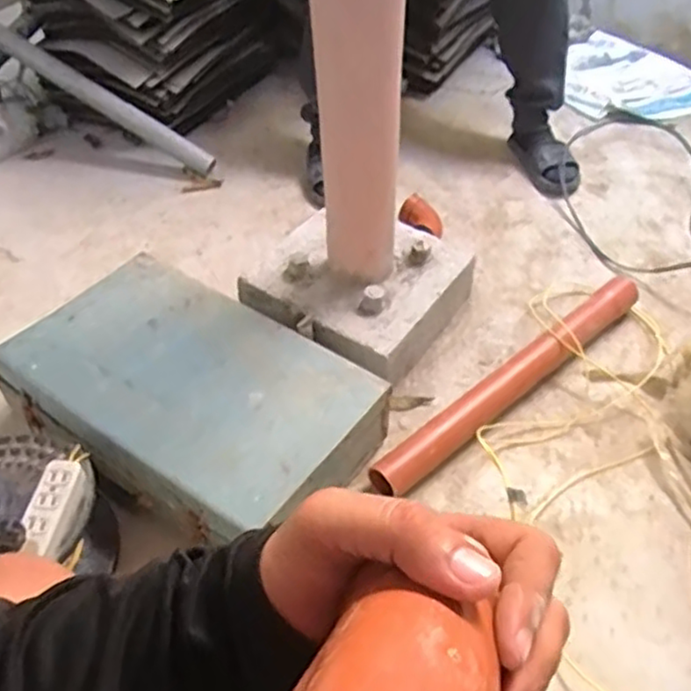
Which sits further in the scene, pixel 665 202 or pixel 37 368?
pixel 665 202

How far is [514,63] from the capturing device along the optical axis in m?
1.491

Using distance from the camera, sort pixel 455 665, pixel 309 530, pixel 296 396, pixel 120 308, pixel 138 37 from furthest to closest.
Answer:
pixel 138 37, pixel 120 308, pixel 296 396, pixel 309 530, pixel 455 665

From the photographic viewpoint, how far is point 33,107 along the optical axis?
1585 millimetres

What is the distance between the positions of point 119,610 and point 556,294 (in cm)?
114.0

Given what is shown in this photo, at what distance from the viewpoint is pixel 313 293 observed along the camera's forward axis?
1.130m

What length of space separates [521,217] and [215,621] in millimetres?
1292

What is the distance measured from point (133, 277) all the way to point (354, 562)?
0.941 metres

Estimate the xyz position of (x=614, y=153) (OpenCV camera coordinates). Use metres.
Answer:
(0.640, -0.458, 1.641)

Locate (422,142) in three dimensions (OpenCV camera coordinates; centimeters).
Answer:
(18.4, -48.1, 164.2)

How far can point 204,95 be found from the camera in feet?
5.352

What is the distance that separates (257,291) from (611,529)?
64.5 cm

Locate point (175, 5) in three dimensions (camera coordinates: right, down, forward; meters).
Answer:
(-0.340, -0.679, 1.393)

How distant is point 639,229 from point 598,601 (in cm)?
82.8

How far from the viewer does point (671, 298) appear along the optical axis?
128.0cm

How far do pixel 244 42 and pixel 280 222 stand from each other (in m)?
0.551

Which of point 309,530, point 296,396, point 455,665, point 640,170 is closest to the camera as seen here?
point 455,665

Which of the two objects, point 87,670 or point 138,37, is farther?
point 138,37

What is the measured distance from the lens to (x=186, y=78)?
5.038ft

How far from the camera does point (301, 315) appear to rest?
1088 mm

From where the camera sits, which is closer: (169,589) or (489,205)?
(169,589)

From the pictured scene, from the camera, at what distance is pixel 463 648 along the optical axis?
195 mm

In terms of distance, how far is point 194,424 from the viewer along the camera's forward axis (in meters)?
0.905
